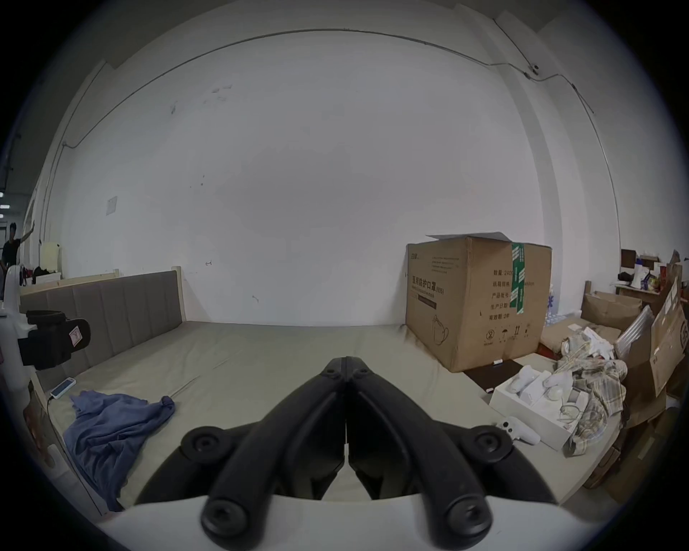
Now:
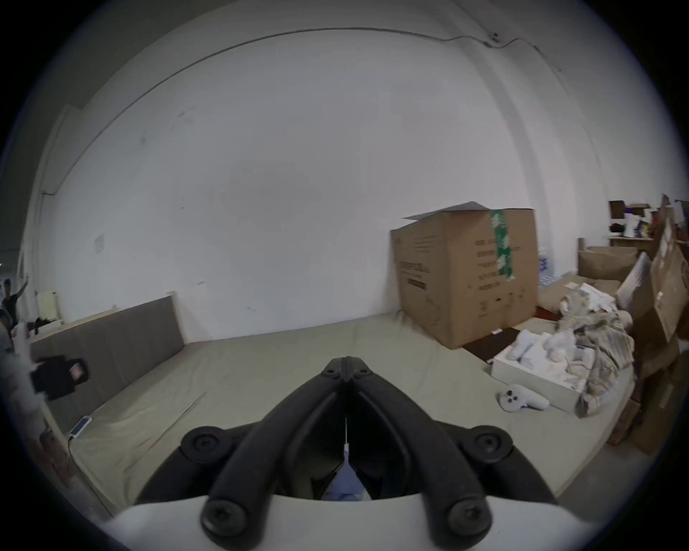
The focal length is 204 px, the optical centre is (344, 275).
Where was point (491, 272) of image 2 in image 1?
[502, 303]
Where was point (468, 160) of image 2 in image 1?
[494, 187]
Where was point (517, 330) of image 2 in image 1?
[519, 364]
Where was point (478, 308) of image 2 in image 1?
[485, 336]
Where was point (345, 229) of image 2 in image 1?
[364, 235]
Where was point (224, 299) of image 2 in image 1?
[229, 283]
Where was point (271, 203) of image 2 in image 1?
[294, 196]
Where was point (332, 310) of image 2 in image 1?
[337, 313]
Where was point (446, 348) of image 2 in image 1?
[447, 370]
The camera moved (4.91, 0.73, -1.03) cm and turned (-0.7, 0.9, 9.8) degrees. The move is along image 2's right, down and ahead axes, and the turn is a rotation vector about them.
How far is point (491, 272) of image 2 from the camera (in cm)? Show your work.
Same point in image 1: (502, 303)
Lens distortion: too large to triangulate
Depth: about 62.9 cm
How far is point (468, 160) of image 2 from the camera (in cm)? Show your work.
Same point in image 1: (494, 187)
Lens distortion: too large to triangulate
Depth: about 118.6 cm
